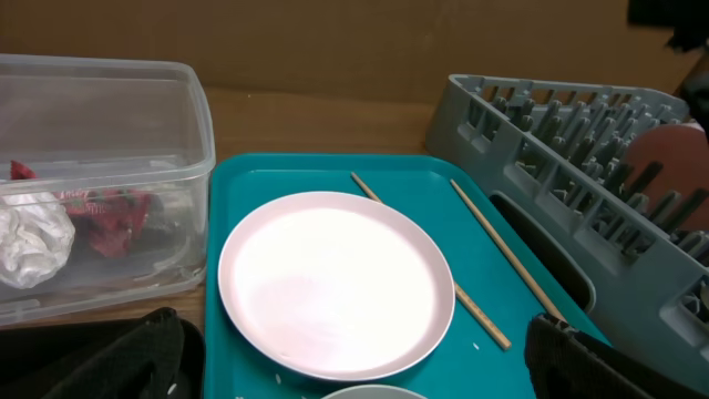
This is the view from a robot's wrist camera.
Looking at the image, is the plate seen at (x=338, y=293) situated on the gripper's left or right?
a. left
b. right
a.
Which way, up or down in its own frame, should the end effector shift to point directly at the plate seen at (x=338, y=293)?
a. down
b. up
a.
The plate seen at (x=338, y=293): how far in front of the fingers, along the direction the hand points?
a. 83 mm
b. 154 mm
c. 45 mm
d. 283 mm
b.
